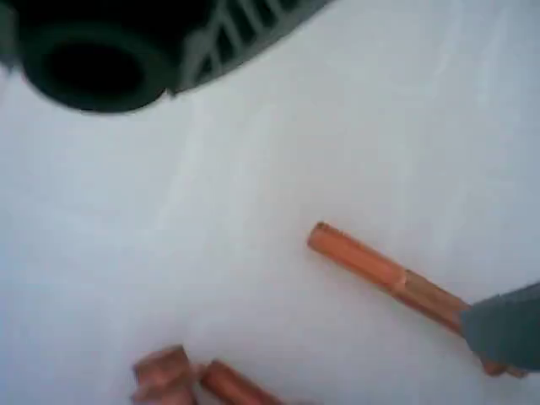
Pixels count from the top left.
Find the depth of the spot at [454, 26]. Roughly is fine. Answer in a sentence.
By my estimate, the spot at [454, 26] is 22 centimeters from the camera.
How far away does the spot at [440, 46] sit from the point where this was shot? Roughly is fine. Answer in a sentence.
The spot at [440, 46] has a depth from the camera of 22 centimeters.
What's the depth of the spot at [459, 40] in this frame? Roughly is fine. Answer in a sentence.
The distance between the lens and the spot at [459, 40] is 22 centimeters.
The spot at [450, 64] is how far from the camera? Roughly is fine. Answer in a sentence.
The z-distance from the camera to the spot at [450, 64] is 22 centimeters.
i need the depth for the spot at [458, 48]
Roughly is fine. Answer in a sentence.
The camera sees the spot at [458, 48] at a depth of 22 centimeters.
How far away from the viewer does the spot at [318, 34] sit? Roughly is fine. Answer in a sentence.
The depth at the spot at [318, 34] is 23 centimeters.
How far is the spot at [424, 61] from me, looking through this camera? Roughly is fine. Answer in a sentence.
The spot at [424, 61] lies at roughly 22 centimeters from the camera.
